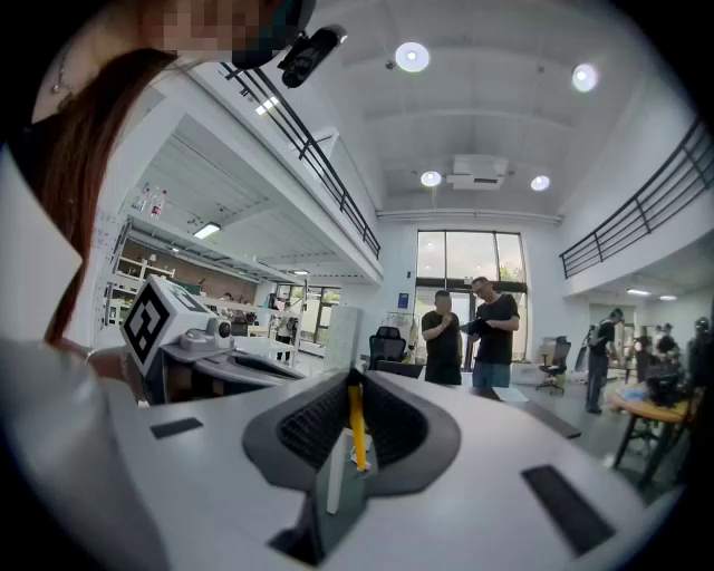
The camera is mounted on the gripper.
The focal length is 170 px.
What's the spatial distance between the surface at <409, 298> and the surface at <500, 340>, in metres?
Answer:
3.271 m.
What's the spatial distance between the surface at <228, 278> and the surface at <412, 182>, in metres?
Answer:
7.028 m.
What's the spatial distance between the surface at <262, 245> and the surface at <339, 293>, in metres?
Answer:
2.761 m.
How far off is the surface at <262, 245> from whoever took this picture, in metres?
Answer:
3.429 m.
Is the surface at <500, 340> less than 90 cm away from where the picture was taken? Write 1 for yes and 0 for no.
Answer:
0
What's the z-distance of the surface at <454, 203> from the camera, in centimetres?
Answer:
434.9 cm.
